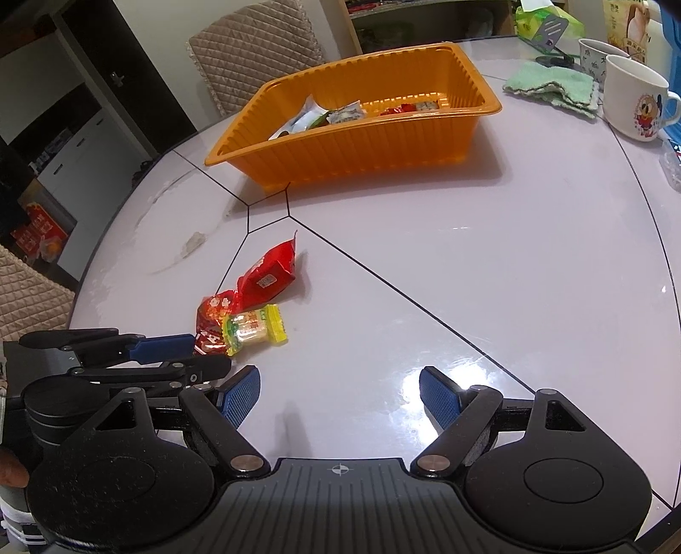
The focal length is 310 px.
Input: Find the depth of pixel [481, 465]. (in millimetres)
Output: 53mm.
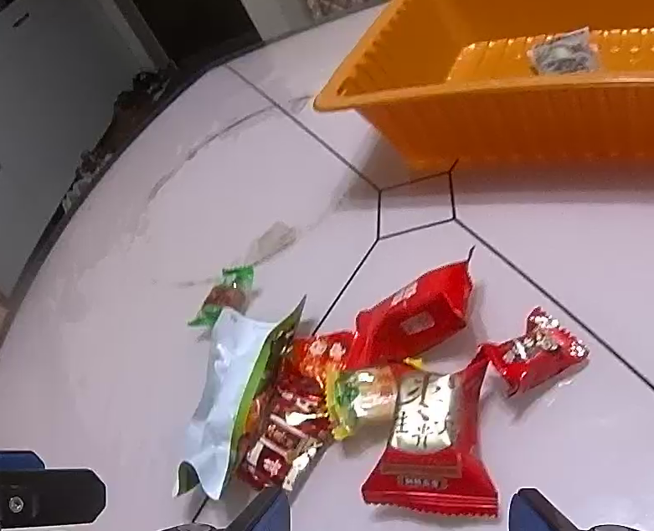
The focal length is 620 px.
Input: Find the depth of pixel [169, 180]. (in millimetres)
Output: 542mm.
